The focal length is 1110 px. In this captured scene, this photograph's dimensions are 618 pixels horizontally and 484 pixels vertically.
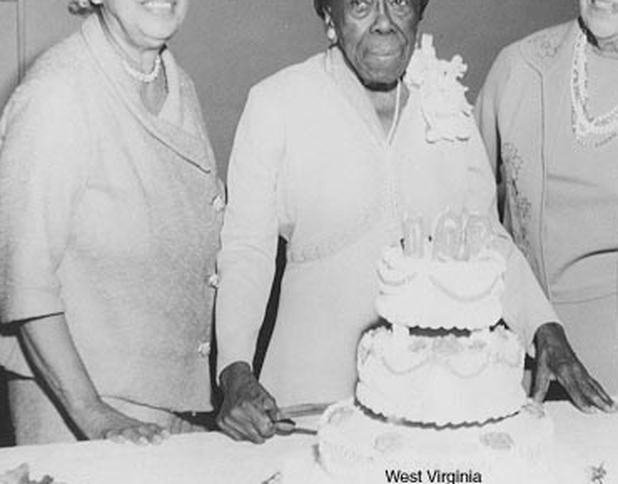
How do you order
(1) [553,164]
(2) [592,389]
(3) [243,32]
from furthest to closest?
(3) [243,32] > (1) [553,164] > (2) [592,389]

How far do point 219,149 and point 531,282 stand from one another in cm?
178

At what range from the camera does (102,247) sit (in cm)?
271

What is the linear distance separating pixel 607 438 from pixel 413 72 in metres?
1.04

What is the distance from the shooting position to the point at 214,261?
2910 mm

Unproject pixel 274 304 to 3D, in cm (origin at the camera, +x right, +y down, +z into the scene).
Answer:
(-13, 24, 433)

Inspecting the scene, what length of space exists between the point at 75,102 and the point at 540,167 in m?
1.34

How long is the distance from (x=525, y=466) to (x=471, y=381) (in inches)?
7.2

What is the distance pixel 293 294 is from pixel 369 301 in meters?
0.20

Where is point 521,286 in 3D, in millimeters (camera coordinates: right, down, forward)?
(536, 112, 2767)

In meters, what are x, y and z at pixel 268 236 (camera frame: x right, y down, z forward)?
(-0.10, -0.01, 2.71)

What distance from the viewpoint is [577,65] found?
319 cm

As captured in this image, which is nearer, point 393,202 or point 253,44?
point 393,202

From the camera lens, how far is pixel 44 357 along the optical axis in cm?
259

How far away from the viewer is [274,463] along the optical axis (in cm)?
226

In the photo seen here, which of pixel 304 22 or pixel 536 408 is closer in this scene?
pixel 536 408

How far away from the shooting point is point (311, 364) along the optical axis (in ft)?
9.32

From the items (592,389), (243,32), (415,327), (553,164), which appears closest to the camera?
(415,327)

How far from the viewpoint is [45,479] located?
7.12 ft

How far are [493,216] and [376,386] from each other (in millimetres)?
960

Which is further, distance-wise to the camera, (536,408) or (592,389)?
(592,389)

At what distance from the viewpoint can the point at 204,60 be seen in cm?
414

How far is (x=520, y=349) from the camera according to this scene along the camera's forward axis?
206 centimetres
